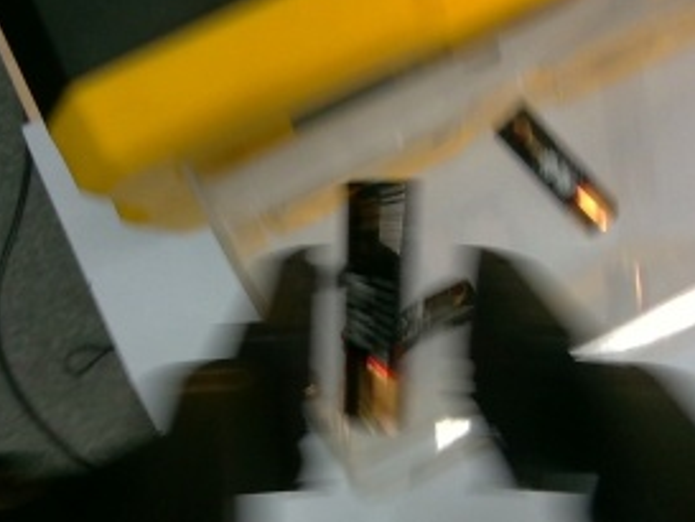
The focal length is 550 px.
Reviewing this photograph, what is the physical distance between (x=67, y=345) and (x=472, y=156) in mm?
898

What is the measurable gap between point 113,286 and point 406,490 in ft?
0.87

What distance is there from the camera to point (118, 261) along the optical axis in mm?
402

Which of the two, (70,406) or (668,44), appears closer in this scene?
(668,44)

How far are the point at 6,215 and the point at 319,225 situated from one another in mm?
858

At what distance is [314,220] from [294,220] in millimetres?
16

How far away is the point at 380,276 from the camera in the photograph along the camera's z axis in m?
0.09

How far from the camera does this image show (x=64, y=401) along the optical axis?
3.354ft

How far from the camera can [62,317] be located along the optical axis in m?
1.02

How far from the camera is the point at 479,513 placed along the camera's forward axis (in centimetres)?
41.6

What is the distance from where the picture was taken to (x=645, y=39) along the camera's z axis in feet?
1.31

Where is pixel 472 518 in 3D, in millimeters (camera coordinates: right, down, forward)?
(95, 196, 416)

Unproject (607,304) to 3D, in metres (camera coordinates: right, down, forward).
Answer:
(0.194, 0.033, 0.413)

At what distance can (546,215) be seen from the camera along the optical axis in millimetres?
410

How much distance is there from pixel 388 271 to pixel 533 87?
0.36 meters

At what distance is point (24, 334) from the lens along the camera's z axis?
1016 mm

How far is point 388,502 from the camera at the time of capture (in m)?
0.41

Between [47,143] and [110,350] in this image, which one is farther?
[110,350]

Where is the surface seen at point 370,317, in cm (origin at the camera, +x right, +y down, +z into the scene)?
(0.4, 0.9, 8.9)

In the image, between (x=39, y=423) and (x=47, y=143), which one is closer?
(x=47, y=143)

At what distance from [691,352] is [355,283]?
1.385 feet
